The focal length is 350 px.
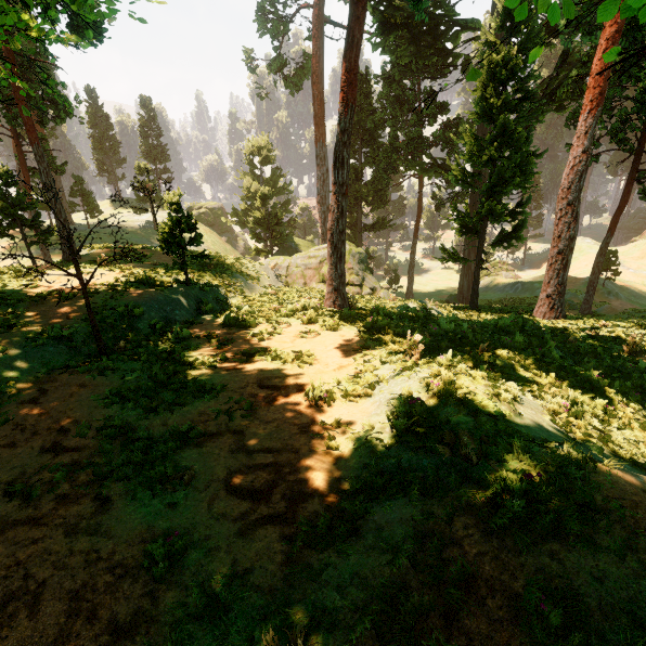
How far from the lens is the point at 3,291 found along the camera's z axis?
11.1 metres

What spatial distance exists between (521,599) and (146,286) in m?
13.7

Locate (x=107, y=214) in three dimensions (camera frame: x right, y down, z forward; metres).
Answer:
(-33.62, -17.08, 53.49)

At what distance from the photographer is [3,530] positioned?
421 centimetres

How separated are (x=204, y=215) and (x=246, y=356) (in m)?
52.7

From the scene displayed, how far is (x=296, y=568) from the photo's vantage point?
383 cm

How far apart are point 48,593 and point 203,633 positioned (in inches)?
67.3

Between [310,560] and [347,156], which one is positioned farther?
[347,156]

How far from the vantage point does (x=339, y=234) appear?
13.7 metres

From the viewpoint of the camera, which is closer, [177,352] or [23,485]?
[23,485]

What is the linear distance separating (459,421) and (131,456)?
16.3 ft

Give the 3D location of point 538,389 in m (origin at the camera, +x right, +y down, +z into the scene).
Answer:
(4.46, 1.37, 7.28)

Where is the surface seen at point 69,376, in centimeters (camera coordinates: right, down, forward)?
(-586, 123, 800)

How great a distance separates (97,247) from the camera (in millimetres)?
22329

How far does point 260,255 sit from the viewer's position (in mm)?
33052

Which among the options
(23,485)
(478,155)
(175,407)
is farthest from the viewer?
(478,155)

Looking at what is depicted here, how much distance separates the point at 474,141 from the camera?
1811 cm

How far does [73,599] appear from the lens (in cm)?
347

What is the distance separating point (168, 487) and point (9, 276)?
12.5 m

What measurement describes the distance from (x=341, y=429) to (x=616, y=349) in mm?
12538

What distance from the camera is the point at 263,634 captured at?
3170 millimetres

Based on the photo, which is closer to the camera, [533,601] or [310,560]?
[533,601]

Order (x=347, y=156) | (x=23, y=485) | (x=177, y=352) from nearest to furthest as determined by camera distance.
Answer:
(x=23, y=485), (x=177, y=352), (x=347, y=156)
